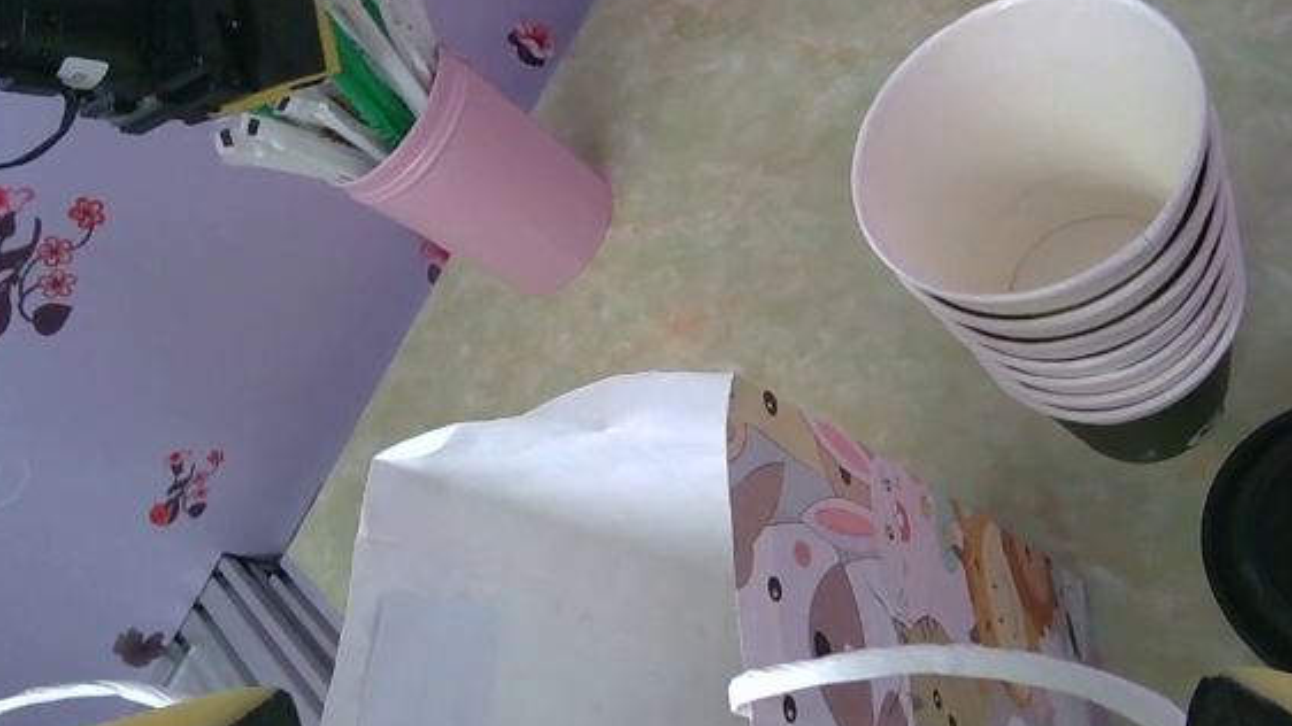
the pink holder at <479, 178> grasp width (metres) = 0.100
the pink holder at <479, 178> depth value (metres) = 0.535
